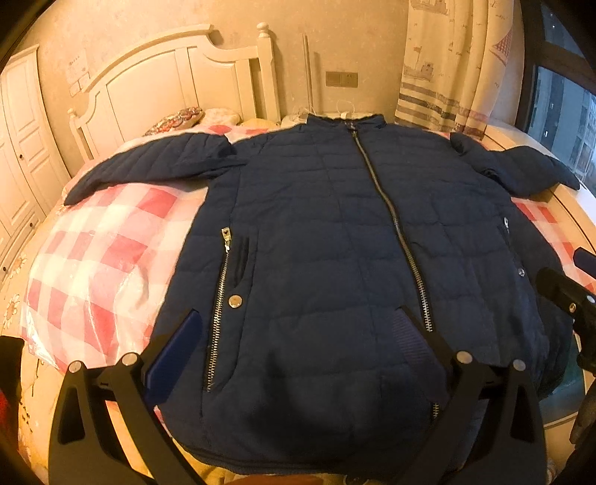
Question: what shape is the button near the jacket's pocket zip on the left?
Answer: round, like a small disc

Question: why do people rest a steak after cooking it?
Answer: resting lets the juices settle back into the meat so it stays moist when you cut it.

Question: Distance from the surface at 199,257 to the white wooden headboard near 168,75?
Answer: Around 131.4 cm

Question: Give me the depth of the surface at 153,281.
Answer: Around 24.8 cm

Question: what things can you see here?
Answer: there's a navy quilted jacket, a bed with a headboard, a checked cover, a curtain, a window, a white cabinet and some black gripper parts.

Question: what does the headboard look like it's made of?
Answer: it looks like it's made of painted wood.

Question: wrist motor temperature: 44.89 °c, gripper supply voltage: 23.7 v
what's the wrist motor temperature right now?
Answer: the wrist motor is at 44.89 °c.

Question: What distance separates the surface at 180,265 from the camera?
Answer: Around 23.9 cm

Question: ok so the white wooden headboard near 168,75 and the large navy-blue quilted padded jacket near 335,231, which one is further away from the camera in this shot
Answer: The white wooden headboard

